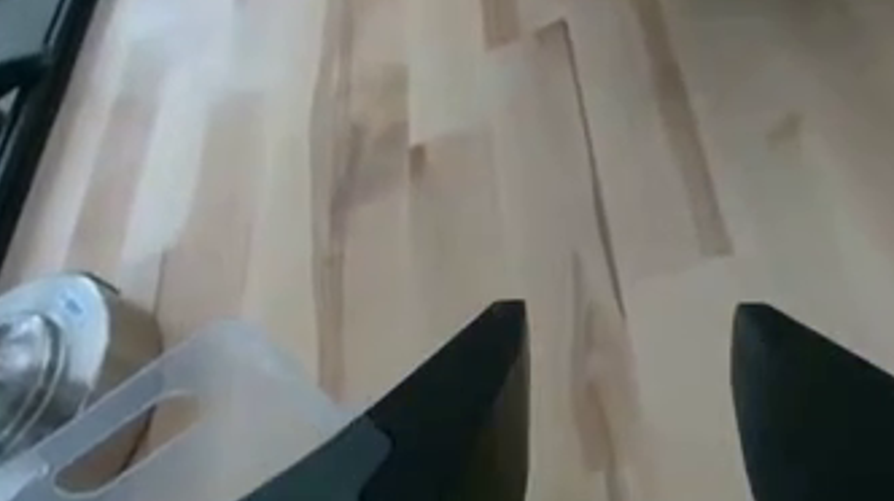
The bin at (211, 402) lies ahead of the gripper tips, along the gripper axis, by 22 cm.
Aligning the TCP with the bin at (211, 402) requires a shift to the left.
